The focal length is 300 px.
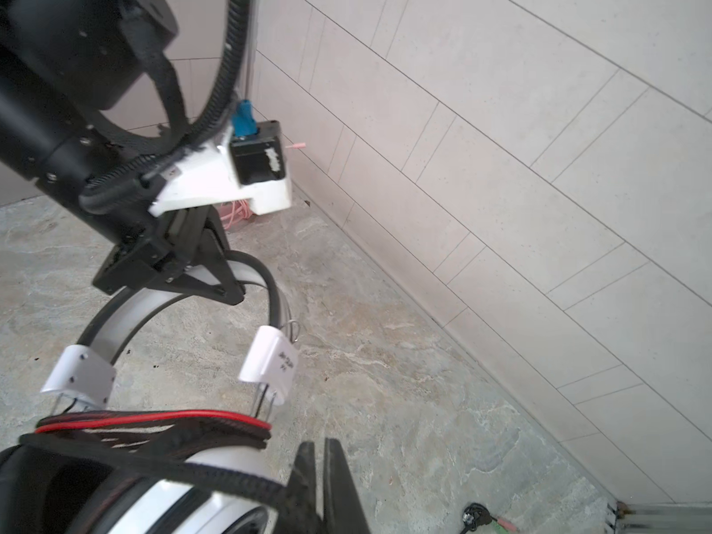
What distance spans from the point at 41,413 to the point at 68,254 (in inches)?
9.89

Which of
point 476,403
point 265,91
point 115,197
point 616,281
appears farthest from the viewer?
point 265,91

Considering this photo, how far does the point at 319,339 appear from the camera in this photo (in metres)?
0.558

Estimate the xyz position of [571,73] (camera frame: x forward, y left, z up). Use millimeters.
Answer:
(438, -269, 227)

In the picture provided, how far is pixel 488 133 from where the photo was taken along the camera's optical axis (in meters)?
0.518

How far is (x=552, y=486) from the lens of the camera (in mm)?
578

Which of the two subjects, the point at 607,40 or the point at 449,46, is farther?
the point at 449,46

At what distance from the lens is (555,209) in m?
0.508

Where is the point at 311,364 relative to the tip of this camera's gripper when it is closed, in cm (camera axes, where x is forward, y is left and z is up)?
(43.4, 7.0, -11.0)

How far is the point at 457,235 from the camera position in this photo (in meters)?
0.619

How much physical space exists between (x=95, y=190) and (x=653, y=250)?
625 mm

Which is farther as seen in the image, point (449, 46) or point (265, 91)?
point (265, 91)

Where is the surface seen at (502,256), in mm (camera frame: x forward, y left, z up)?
(585, -260, 14)

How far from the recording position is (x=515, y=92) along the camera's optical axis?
18.87 inches

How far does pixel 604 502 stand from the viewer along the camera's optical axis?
603mm

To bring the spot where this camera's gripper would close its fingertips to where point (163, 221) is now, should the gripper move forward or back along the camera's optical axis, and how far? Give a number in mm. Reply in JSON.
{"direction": "forward", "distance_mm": 87}

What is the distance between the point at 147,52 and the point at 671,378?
72.6 cm

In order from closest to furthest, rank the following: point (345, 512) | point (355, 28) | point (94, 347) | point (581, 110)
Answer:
point (345, 512) → point (94, 347) → point (581, 110) → point (355, 28)

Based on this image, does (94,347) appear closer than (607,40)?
Yes

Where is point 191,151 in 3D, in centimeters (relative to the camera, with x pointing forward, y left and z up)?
(17.6, 10.2, 6.5)

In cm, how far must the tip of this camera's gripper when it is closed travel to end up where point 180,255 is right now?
14.9

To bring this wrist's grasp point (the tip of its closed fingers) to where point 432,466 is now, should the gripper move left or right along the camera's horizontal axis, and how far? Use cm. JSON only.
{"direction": "right", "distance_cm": 14.0}

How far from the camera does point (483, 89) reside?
0.500 m

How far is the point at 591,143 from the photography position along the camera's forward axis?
0.455 meters

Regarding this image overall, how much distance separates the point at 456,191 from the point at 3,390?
2.447 ft

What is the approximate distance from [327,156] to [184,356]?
51.4 cm

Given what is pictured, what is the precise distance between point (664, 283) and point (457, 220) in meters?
0.286
